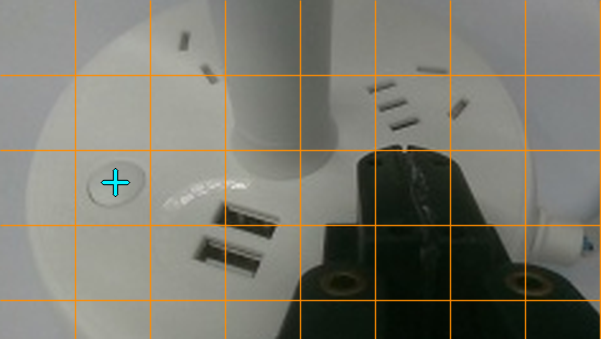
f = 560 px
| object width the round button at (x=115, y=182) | 1.2 cm |
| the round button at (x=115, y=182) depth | 12.2 cm |
